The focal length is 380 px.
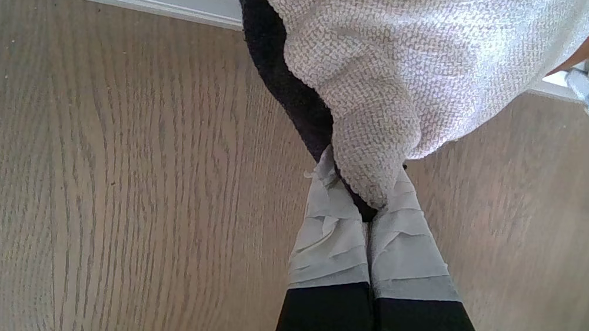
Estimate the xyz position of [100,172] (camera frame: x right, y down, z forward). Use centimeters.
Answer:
(-13.2, 0.5, 26.9)

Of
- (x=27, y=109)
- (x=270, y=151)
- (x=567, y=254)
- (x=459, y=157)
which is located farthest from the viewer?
(x=567, y=254)

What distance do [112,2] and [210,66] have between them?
75 millimetres

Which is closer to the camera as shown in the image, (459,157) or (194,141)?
(194,141)

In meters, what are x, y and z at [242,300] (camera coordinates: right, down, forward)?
(-0.049, 0.128, 0.363)

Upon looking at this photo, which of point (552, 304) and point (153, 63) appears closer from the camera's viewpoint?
point (153, 63)

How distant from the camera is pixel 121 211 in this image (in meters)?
0.28

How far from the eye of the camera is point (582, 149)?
0.79 m

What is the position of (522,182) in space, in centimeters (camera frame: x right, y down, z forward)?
(41.1, 3.1, 66.0)

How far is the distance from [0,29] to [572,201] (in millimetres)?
1017

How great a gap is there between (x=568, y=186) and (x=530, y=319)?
339 millimetres

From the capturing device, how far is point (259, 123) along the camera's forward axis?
33.0cm

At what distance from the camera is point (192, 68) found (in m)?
0.29

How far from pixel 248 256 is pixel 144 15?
0.703ft

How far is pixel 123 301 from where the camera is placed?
29.9 centimetres

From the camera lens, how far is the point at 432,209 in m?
0.51

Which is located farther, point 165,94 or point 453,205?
point 453,205

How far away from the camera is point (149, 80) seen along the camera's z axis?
0.896 feet

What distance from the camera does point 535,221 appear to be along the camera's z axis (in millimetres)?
740

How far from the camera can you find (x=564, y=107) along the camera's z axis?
681mm

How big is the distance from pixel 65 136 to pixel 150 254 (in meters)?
0.11

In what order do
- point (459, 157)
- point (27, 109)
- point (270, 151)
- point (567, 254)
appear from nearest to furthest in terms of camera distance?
point (27, 109), point (270, 151), point (459, 157), point (567, 254)

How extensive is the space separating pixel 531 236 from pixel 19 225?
0.83 m
